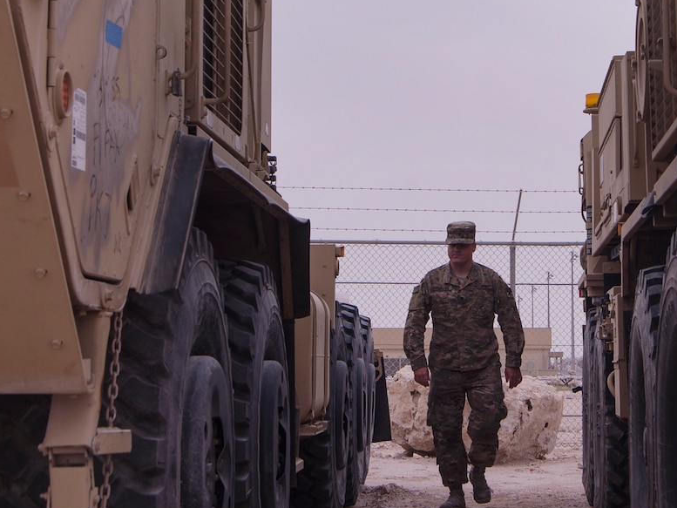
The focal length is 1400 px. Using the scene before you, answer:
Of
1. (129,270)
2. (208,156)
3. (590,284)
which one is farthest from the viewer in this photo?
(590,284)

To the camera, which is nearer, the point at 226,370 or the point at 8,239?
the point at 8,239

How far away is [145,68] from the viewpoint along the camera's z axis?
3.91 m

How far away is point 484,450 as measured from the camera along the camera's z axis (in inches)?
358

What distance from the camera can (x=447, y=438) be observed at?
8.85 m

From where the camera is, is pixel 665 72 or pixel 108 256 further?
pixel 665 72

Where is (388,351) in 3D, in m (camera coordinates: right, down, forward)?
(0.72, 1.38, 20.01)

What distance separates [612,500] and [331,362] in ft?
6.11

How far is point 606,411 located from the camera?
24.5ft

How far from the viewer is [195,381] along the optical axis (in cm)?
410

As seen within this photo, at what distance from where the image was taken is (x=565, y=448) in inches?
562

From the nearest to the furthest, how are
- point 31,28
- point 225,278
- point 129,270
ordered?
point 31,28, point 129,270, point 225,278

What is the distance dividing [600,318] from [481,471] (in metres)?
1.44

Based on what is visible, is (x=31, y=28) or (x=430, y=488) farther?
(x=430, y=488)

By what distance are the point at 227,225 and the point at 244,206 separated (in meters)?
0.10

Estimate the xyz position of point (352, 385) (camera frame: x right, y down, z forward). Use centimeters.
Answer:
(10, 85, 920)

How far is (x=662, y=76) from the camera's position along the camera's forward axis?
5.11m

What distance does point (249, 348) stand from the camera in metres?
4.94

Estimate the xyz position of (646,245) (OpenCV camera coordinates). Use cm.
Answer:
(129, -4, 579)

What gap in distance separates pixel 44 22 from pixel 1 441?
3.67 feet

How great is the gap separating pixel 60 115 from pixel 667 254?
2.44 metres

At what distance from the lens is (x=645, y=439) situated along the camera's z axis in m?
5.28

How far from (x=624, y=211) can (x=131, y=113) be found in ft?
10.2
